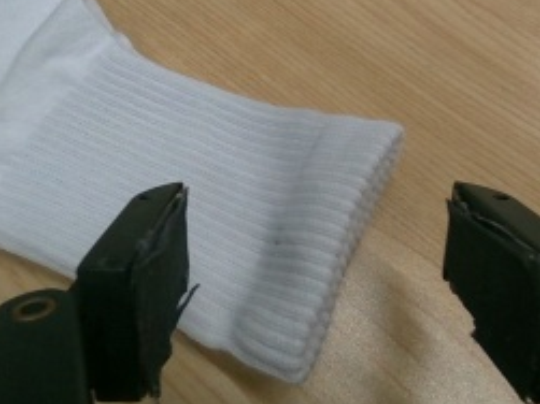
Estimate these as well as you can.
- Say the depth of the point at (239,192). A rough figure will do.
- ~5 inches
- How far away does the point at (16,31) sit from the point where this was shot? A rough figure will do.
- ~6 inches
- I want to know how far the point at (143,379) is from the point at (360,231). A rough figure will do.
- ~3 inches
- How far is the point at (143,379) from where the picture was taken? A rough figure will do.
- ~3 inches
